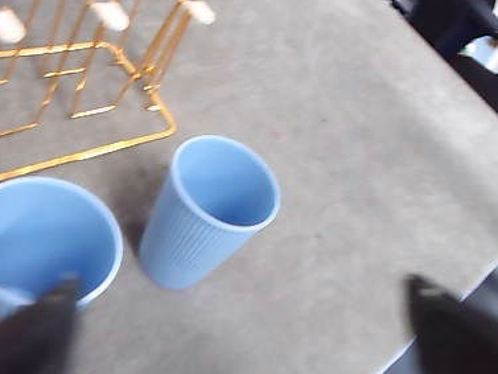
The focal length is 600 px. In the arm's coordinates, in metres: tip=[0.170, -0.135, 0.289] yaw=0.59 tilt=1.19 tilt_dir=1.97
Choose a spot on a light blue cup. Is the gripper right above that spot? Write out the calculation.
Light blue cup: pixel (221, 197)
Going straight down, the gripper lands: below the image
Error right in the image ~ 0.082 m
Error up in the image ~ 0.243 m
Image right, in the arm's axes = (cos(yaw), sin(yaw)) = (cos(0.59), sin(0.59)) = (0.831, 0.556)
Image up, in the arm's axes = (-sin(yaw), cos(yaw)) = (-0.556, 0.831)
Move = error right * image right + error up * image up = 0.082 * (0.831, 0.556) + 0.243 * (-0.556, 0.831) = (-0.067, 0.248) m
Target = tip + move = (0.170, -0.135) + (-0.067, 0.248) = (0.103, 0.113) m
Distance to move = sqrt((-0.067)**2 + 0.248**2) = 0.257 m
Lined up (within 0.02 m)? 0.257 >= 0.02, so no
